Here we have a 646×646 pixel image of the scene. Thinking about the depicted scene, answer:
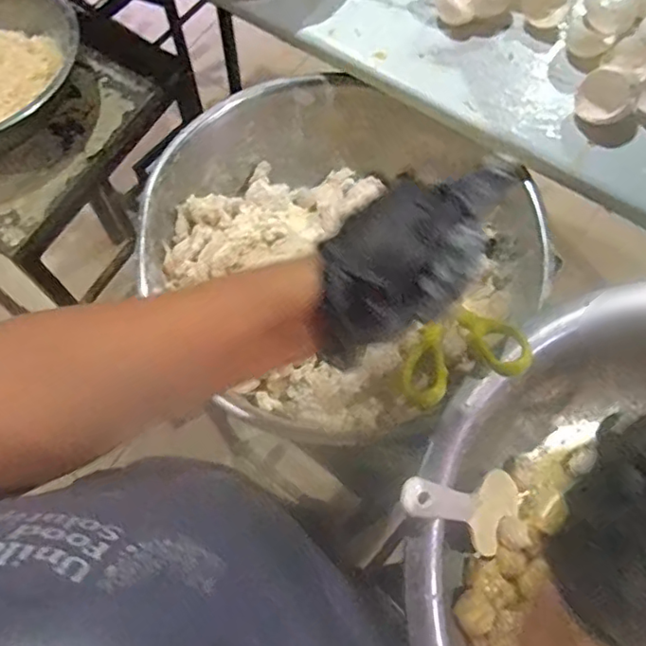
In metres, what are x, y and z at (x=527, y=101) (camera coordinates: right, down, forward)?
(0.161, -0.175, 0.462)

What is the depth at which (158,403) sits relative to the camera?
11.75 inches

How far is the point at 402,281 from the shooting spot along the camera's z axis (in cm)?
29.6

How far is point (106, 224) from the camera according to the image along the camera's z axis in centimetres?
64.6

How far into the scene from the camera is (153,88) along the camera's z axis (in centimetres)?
64.9

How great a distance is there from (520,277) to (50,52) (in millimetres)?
557

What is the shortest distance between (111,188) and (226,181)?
0.180 metres

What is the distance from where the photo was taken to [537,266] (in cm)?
45.1

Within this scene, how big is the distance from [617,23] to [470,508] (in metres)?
0.401

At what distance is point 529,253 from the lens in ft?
1.520

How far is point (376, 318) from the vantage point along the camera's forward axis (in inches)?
12.17

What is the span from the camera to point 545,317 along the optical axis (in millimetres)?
418

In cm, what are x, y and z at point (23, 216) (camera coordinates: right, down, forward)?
(-30.0, -10.7, 58.5)

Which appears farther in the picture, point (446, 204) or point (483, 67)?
point (483, 67)

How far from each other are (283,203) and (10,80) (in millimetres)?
342

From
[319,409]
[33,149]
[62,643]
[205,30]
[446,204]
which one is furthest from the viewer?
[205,30]

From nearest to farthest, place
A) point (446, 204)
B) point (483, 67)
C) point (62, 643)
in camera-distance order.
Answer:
point (62, 643) → point (446, 204) → point (483, 67)

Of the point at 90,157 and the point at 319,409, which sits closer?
the point at 319,409

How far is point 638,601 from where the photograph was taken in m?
0.231

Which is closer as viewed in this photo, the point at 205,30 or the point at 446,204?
the point at 446,204

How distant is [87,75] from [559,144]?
0.504 meters

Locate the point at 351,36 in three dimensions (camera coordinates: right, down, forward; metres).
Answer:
(0.024, -0.241, 0.492)

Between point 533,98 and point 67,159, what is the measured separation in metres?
0.460
